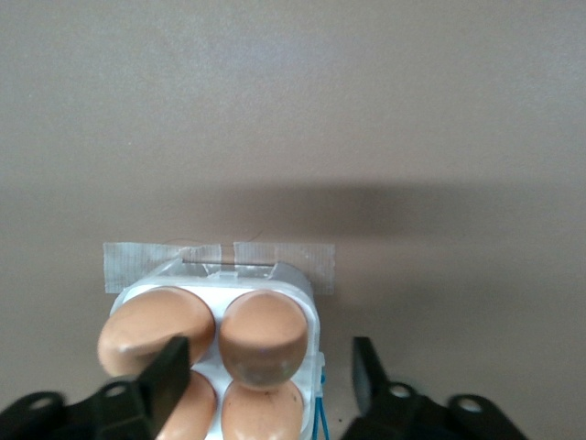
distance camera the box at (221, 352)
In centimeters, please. 16.4 cm
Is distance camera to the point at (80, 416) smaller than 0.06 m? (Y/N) N
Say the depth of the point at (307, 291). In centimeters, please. 19.2 cm
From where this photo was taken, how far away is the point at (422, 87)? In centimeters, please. 18.1 cm
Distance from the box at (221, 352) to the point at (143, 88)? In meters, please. 0.139 m
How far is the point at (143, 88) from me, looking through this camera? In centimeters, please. 18.3 cm
